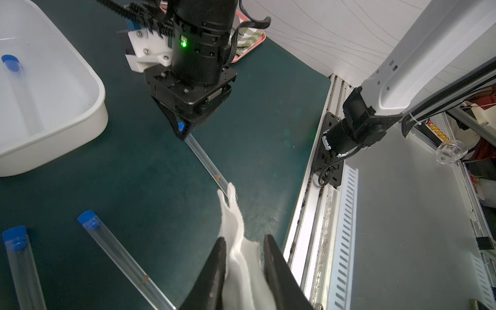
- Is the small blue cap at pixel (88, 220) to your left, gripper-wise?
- yes
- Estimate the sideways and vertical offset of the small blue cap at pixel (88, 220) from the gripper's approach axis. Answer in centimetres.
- 18.9 cm left, then 7.8 cm down
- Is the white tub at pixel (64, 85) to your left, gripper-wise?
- yes
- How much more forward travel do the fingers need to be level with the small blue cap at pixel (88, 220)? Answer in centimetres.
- 8.9 cm
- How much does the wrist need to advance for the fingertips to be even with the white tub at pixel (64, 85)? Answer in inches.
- 9.0 in
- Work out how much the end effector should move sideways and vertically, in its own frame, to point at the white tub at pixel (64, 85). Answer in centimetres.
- 28.9 cm left, then 4.8 cm up
